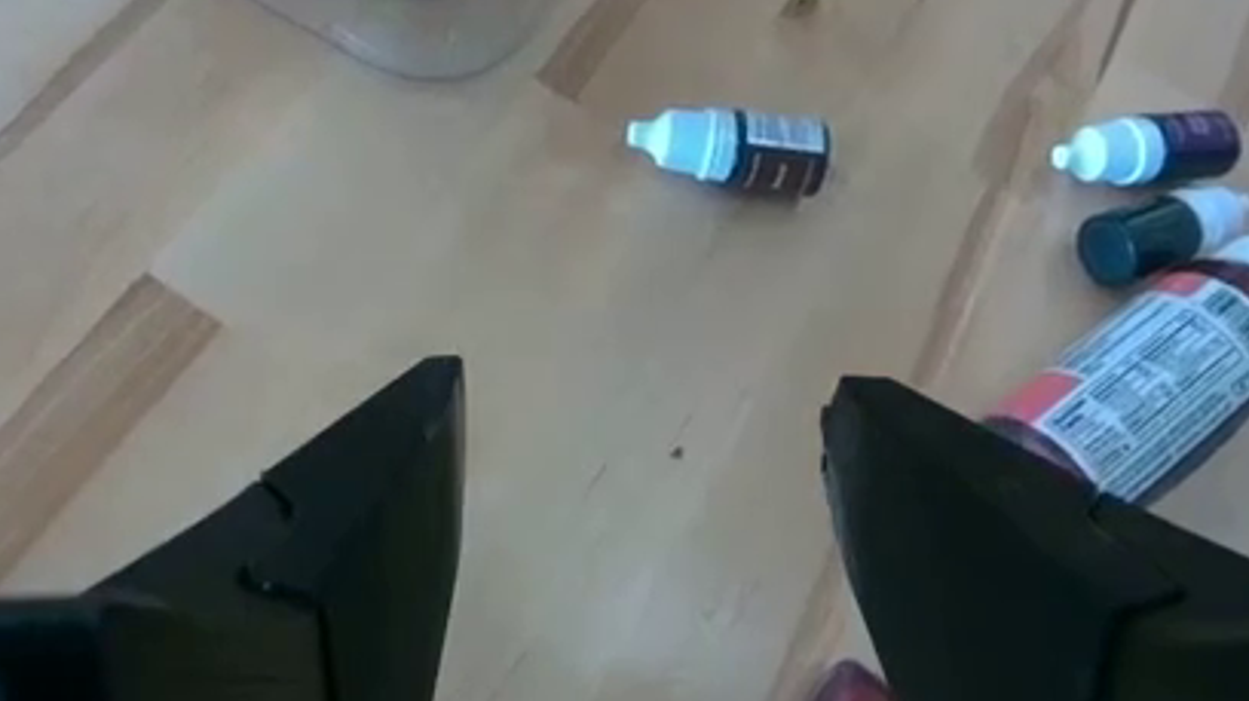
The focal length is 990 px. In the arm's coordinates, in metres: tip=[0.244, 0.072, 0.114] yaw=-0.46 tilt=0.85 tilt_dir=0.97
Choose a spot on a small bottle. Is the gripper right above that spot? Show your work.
Small bottle: at (1164, 145)
Where the gripper would land: (530, 578)
Error right in the picture ≈ 0.160 m
Error up in the picture ≈ 0.106 m
Picture right, in the arm's axes = (cos(yaw), sin(yaw)) = (cos(-0.46), sin(-0.46)) = (0.896, -0.444)
Picture up, in the arm's axes = (-sin(yaw), cos(yaw)) = (0.444, 0.896)
Move = error right × picture right + error up × picture up = 0.160 × (0.896, -0.444) + 0.106 × (0.444, 0.896) = (0.190, 0.024) m
Goal = tip + move = (0.244, 0.072) + (0.190, 0.024) = (0.434, 0.096) m
Distance to move = √(0.190² + 0.024²) = 0.192 m
Lined up (within 0.02 m)? 0.192 ≥ 0.02, so no
